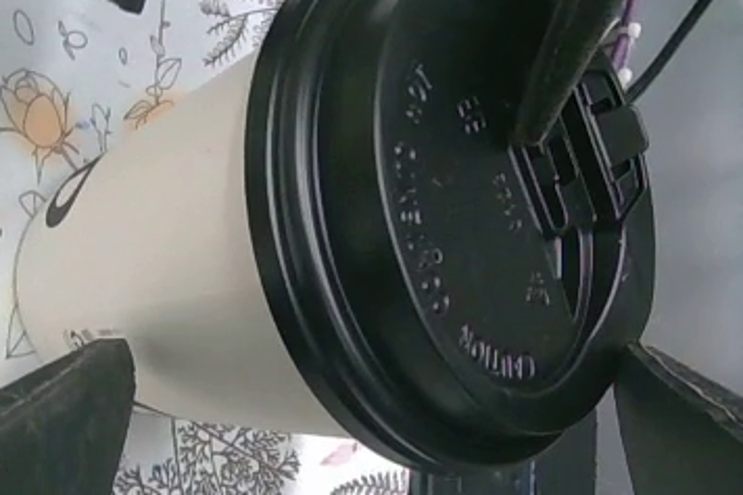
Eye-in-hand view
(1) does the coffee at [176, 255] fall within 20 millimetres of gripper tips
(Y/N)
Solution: N
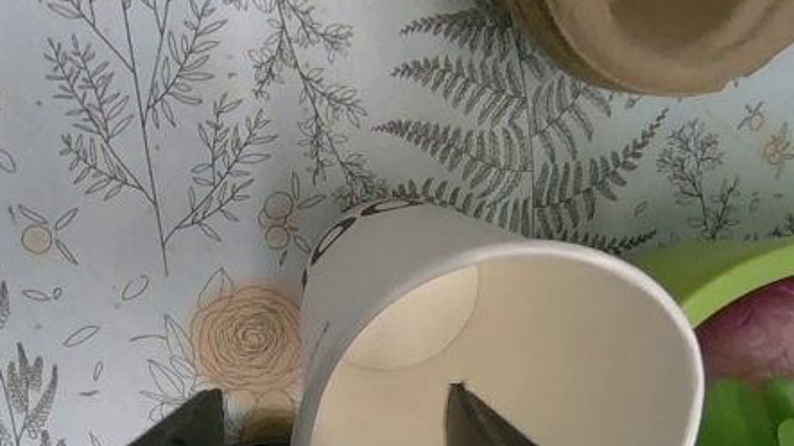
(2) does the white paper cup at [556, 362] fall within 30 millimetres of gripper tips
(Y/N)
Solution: N
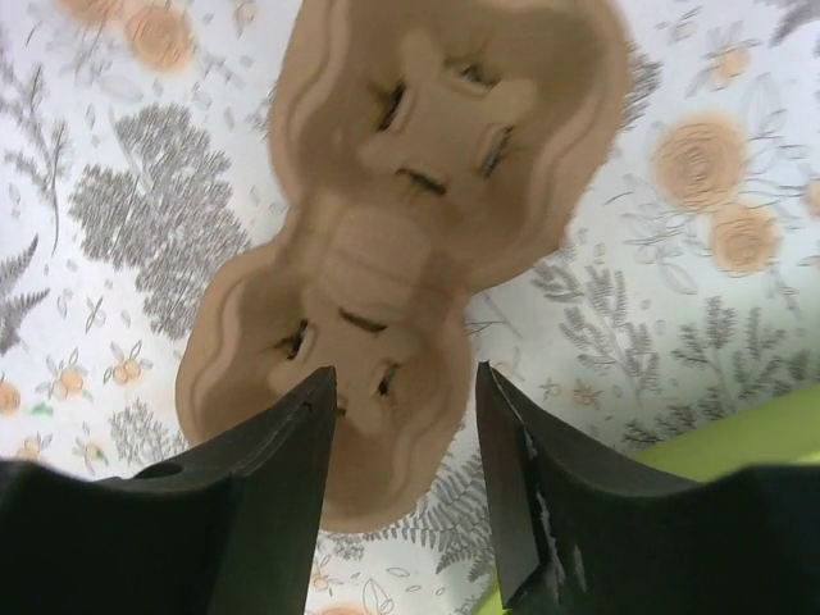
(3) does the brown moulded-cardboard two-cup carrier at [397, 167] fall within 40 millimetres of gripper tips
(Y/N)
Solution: N
